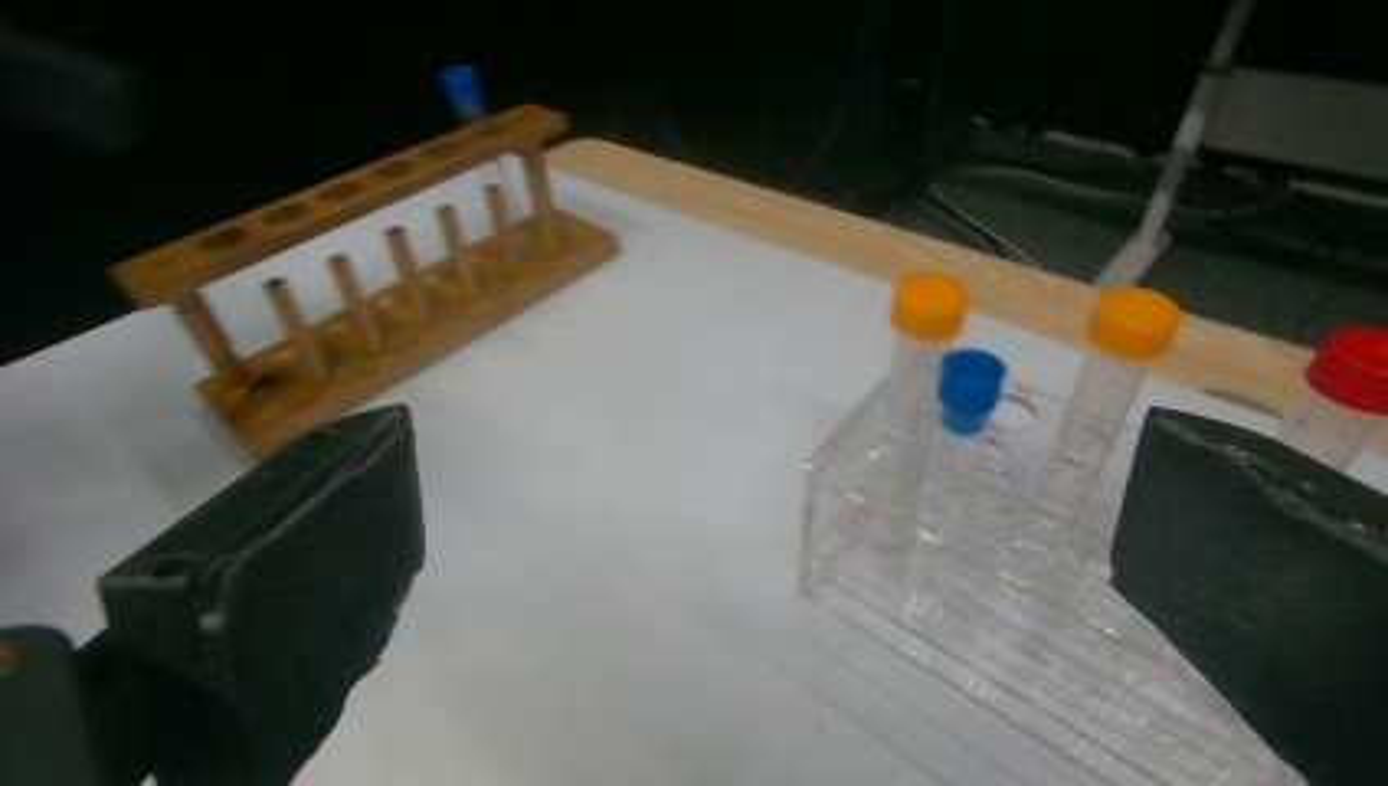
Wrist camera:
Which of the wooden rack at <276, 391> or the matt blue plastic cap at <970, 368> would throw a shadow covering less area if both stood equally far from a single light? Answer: the matt blue plastic cap
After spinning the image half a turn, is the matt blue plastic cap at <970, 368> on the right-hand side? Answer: no
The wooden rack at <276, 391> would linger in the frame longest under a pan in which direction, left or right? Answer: left
